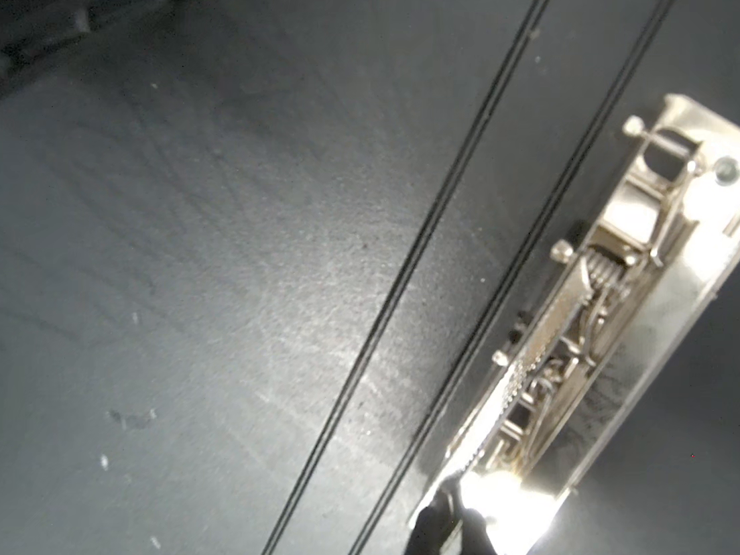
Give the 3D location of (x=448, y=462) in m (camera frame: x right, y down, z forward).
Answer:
(0.018, 0.039, 0.101)

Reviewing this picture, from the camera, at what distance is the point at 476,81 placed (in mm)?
86

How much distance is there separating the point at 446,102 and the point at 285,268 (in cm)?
4.9

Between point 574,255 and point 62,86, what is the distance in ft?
0.381

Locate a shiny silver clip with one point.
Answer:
[634,314]

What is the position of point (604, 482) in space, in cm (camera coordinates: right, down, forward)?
(5.3, 4.4, 9.5)

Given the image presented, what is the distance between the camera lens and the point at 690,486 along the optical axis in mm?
89

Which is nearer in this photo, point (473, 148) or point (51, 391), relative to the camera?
point (473, 148)

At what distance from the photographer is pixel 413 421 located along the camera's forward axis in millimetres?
106

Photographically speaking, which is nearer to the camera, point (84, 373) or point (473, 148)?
point (473, 148)

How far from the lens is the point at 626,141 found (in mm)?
79

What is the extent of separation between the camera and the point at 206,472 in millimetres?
128

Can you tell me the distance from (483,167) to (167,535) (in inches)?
4.95

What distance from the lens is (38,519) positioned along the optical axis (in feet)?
0.492

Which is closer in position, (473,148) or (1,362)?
(473,148)

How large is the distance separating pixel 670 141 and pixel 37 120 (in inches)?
5.38

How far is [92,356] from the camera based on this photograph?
0.426ft

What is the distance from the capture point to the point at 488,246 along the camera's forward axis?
92 mm
